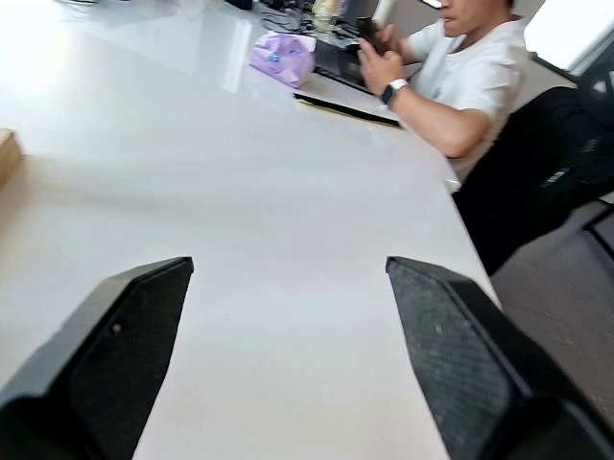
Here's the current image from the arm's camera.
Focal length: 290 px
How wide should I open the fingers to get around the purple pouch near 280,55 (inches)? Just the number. 4.5
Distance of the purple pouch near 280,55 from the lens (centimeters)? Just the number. 55.8
